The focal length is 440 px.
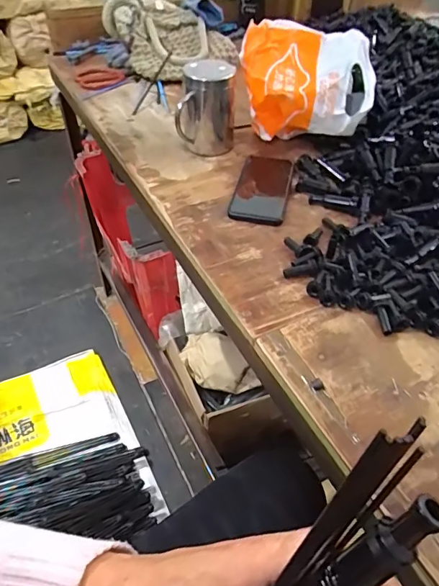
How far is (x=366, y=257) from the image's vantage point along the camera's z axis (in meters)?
0.519

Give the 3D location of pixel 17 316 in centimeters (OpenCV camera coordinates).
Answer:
(-62.9, 7.3, 137.2)

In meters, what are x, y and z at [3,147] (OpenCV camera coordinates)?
(-0.992, -0.667, 2.026)

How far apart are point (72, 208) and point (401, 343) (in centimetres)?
148.9

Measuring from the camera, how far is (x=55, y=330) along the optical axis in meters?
1.343

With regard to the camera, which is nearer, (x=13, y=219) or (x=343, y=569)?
(x=343, y=569)

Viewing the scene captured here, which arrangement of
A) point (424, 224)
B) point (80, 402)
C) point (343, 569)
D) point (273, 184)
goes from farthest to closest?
1. point (80, 402)
2. point (273, 184)
3. point (424, 224)
4. point (343, 569)

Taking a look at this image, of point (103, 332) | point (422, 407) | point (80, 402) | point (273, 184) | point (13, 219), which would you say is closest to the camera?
point (422, 407)

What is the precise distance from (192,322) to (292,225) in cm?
36.1

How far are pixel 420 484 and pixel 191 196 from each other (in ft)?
1.442

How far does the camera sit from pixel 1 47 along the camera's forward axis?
1.883 metres

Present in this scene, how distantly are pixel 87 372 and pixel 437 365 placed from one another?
993 mm

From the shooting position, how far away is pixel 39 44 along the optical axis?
1.955 meters

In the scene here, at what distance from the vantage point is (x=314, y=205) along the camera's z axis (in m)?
0.612

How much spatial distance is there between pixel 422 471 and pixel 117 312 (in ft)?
3.944

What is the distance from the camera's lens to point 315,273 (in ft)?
1.648

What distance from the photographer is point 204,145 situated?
70.6 centimetres

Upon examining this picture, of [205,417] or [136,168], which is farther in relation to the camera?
[205,417]

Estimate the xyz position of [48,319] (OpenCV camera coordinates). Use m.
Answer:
(-0.531, 0.082, 1.367)

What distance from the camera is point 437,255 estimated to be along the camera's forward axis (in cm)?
51.7

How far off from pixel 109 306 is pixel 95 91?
29.39 inches

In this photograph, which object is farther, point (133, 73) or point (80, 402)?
point (80, 402)

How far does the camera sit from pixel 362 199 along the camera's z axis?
58.6cm
